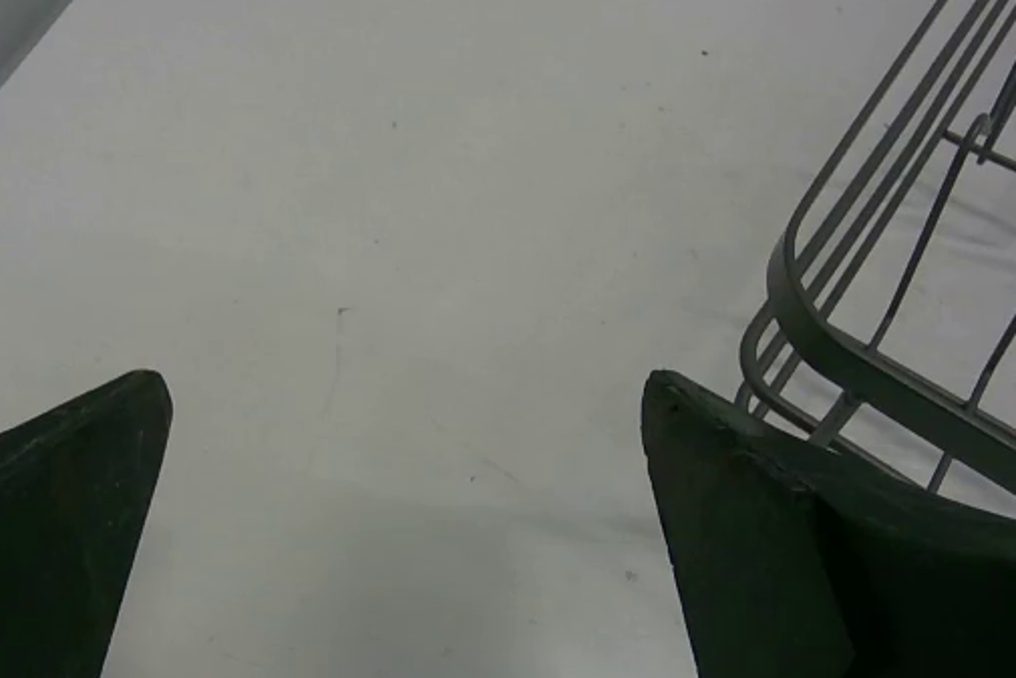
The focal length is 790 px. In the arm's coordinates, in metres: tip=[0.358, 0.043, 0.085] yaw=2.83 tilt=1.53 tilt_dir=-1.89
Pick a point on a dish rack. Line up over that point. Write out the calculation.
Dish rack: pixel (882, 202)
Where the gripper would land: (409, 552)
Gap right in the image ≈ 0.176 m
Gap up in the image ≈ 0.128 m
Image right, in the arm's axes = (cos(yaw), sin(yaw)) = (cos(2.83), sin(2.83)) = (-0.952, 0.307)
Image up, in the arm's axes = (-sin(yaw), cos(yaw)) = (-0.307, -0.952)
Move = gap right × image right + gap up × image up = 0.176 × (-0.952, 0.307) + 0.128 × (-0.307, -0.952) = (-0.207, -0.068) m
Target = tip + move = (0.358, 0.043) + (-0.207, -0.068) = (0.151, -0.025) m
Length of the move = √((-0.207)² + (-0.068)²) = 0.218 m
Lined up to begin with (within 0.02 m)? 0.218 ≥ 0.02, so no
